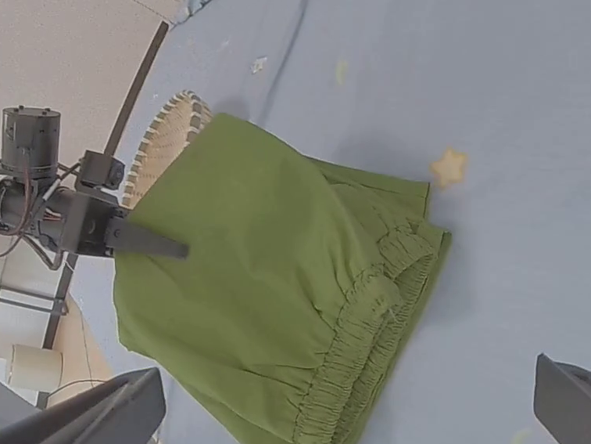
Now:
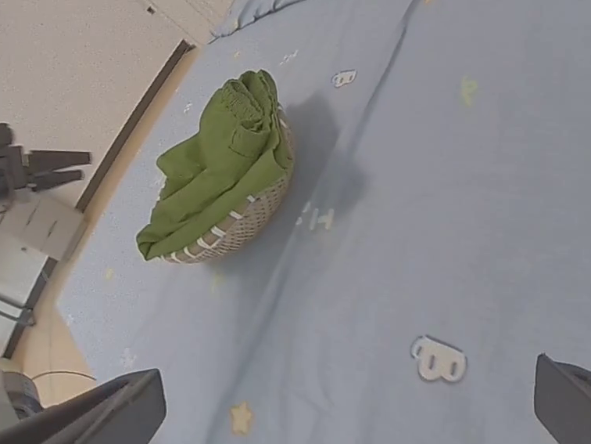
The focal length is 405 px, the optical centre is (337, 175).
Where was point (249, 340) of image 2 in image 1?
hidden
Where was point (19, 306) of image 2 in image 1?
[51, 298]
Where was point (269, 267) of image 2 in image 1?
hidden
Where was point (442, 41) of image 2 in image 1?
[329, 22]
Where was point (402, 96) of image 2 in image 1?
[295, 80]
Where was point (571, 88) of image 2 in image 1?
[415, 62]
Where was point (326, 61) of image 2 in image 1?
[248, 48]
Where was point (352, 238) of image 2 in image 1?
hidden
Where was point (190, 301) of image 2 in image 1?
hidden
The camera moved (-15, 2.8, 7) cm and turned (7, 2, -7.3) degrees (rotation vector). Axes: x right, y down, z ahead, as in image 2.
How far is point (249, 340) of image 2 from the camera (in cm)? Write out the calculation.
In image 1: hidden, so can't triangulate
Depth by eye ≈ 44.3 cm
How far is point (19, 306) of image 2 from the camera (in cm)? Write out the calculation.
In image 1: (51, 298)
Lens distortion: too large to triangulate
Depth by eye ≈ 262.9 cm
